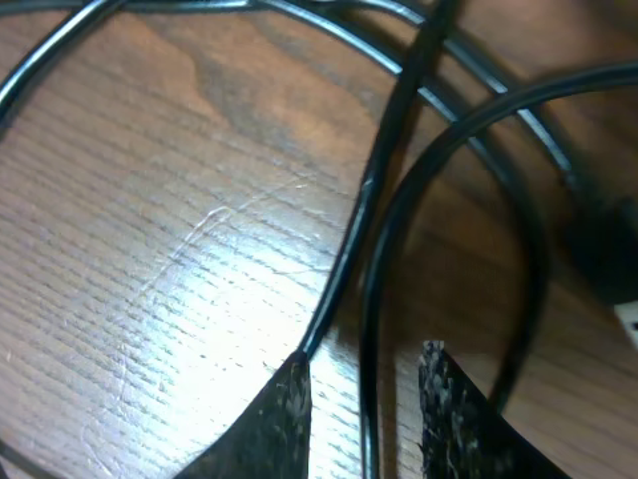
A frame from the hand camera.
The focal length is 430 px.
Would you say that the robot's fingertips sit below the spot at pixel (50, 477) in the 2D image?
No.
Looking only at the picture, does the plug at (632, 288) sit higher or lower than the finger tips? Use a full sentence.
The plug at (632, 288) is higher in the picture.
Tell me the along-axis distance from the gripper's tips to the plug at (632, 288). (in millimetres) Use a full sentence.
The plug at (632, 288) lies ahead of the gripper tips, along the gripper axis, by 12 mm.
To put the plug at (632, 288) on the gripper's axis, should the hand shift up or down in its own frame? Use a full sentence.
To aim directly at the plug at (632, 288), the end effector must shift, in its own frame, up.
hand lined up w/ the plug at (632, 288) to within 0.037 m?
No
